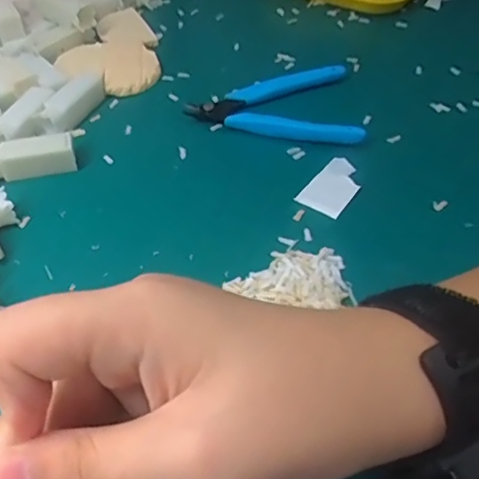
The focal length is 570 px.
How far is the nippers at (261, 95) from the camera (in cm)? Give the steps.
Edge pixels: (184, 108), (346, 75)
True size: about 11.5 cm
Size in pixels = sqrt((346 - 184)^2 + (108 - 75)^2) = 165 px
Depth = focal length * true size / size in pixels = 570 * 11.5 / 165 = 39.7 cm
